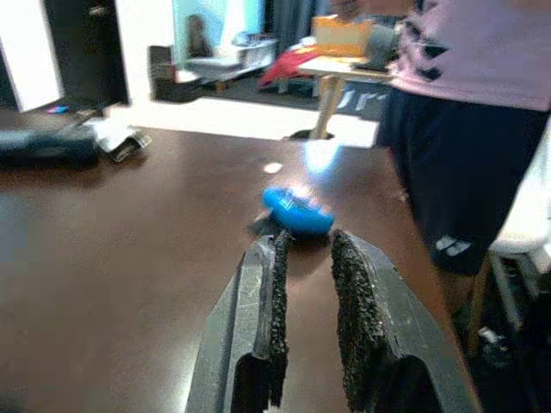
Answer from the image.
Camera-wise, the spot at pixel (271, 292) or the spot at pixel (144, 155), which is closer?

In the comparison between the spot at pixel (271, 292) and the spot at pixel (144, 155), the closer to the camera is the spot at pixel (271, 292).

Find the difference in distance from the camera, the spot at pixel (436, 75) versus the spot at pixel (134, 174). Give it in inches.

Seen from the camera, the spot at pixel (436, 75) lies further off than the spot at pixel (134, 174) by about 5.8 inches.

Under 1 inch from the camera, the spot at pixel (249, 370)? (yes/no)

No

Is the spot at pixel (312, 201) nearer the camera than the spot at pixel (265, 355), or is it the reverse?

Between the spot at pixel (312, 201) and the spot at pixel (265, 355), the one closer to the camera is the spot at pixel (265, 355).

